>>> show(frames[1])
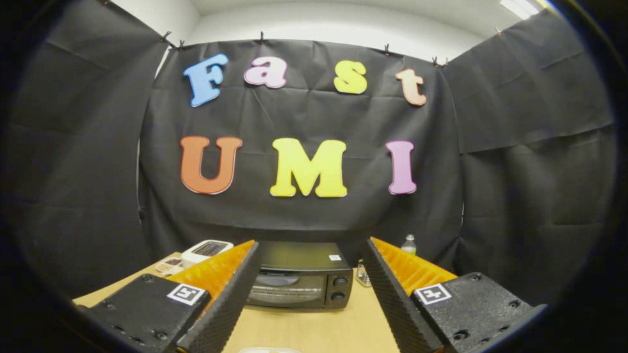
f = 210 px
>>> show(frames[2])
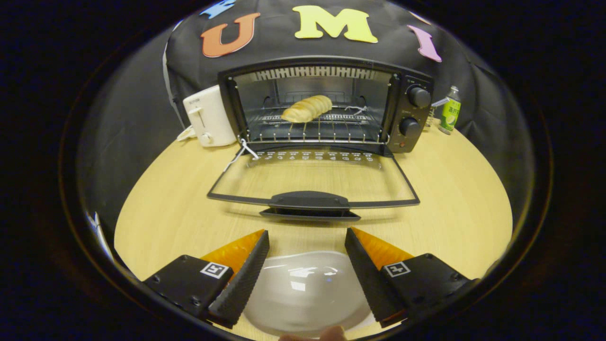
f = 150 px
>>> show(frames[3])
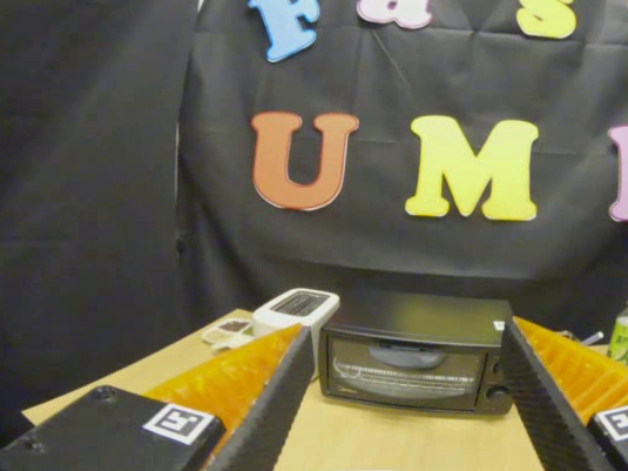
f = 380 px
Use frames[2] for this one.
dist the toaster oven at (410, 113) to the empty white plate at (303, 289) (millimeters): 291
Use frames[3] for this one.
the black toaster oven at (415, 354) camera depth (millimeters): 558
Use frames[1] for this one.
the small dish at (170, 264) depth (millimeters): 630
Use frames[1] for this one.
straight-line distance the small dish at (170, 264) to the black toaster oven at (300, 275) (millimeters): 597
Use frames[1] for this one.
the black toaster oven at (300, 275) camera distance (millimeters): 444
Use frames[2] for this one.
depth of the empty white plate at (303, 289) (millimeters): 118
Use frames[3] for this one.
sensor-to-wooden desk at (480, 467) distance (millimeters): 421
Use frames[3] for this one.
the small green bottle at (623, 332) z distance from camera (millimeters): 561
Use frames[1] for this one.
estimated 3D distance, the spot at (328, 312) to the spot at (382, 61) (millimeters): 1530
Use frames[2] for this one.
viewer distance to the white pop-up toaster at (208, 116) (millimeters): 241
